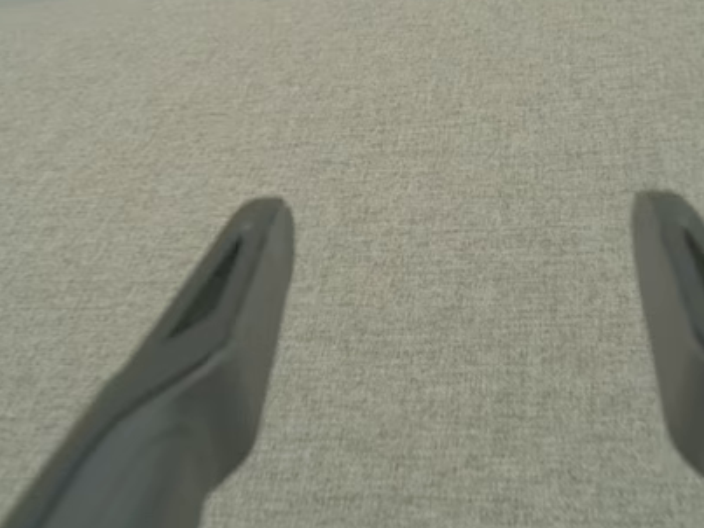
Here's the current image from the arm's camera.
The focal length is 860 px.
Which has more distance from the camera: the spot at (20, 16) or the spot at (483, 497)? Use a full sentence.
Answer:
Measured from the camera, the farther of the spot at (483, 497) and the spot at (20, 16) is the spot at (20, 16).
From where this photo was taken, how far away is the spot at (9, 361)? Report lengths in inches. Use a full sentence.
Answer:
The spot at (9, 361) lies at roughly 10.5 inches from the camera.
Relative to the camera, is the spot at (46, 282) nearer than the spot at (255, 497)? Write 1 for yes and 0 for no.
Answer:
0
If I'm looking through this camera, how far away is the spot at (21, 450)? Report lengths in inches. Use a full sentence.
Answer:
The spot at (21, 450) appears at a camera distance of 9.5 inches.
